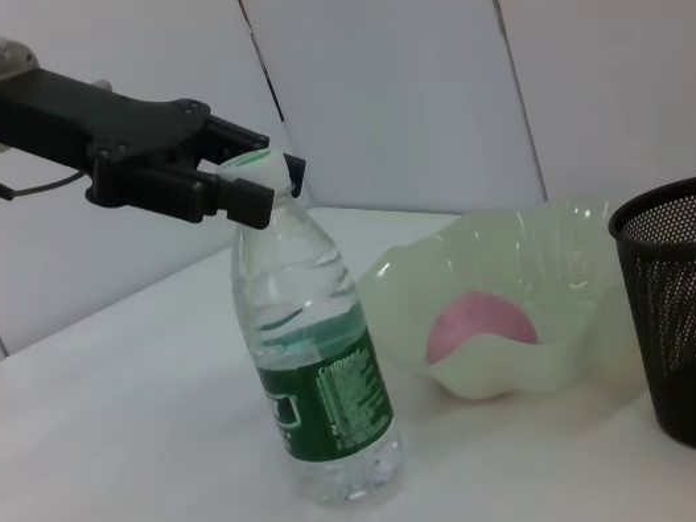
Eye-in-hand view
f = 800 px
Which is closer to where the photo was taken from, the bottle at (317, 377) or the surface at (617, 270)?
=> bottle at (317, 377)
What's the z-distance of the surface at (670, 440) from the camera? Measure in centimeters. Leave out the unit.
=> 37.9
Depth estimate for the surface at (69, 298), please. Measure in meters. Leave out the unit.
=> 0.918
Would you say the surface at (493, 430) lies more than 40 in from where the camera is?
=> nope
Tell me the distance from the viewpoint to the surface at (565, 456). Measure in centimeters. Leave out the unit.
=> 39.3
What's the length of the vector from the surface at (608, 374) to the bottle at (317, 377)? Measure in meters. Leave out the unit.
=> 0.173
